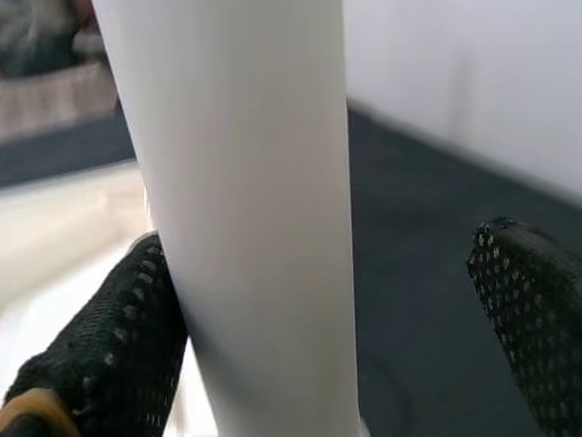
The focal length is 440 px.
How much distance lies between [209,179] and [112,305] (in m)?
0.025

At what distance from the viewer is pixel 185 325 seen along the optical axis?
0.265 feet

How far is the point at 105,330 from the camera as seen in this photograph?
0.205 feet

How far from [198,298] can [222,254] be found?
11 millimetres

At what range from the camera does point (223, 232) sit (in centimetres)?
6.6

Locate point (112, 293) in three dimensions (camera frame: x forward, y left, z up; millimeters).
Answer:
(70, 28, -12)

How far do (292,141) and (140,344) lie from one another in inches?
1.49

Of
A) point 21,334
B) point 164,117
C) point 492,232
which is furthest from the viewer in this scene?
point 21,334

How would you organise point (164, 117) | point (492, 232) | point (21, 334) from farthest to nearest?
point (21, 334) > point (492, 232) > point (164, 117)

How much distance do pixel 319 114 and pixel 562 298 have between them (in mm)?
46

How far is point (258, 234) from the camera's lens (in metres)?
0.066

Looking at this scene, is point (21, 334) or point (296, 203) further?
point (21, 334)

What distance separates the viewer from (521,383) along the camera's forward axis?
0.249ft

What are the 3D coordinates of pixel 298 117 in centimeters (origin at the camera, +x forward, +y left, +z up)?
(6.2, -0.1, 1.4)

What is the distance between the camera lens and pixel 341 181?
0.071 meters

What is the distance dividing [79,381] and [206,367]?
2.9 cm

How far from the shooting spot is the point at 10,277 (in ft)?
0.916

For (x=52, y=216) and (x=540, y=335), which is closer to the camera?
(x=540, y=335)

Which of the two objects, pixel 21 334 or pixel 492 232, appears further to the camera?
pixel 21 334

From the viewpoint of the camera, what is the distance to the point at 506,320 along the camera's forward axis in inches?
3.19

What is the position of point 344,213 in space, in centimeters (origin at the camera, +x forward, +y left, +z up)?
(7.4, -0.9, 0.1)

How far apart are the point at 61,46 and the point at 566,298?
1130 mm

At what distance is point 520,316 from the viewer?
0.076m
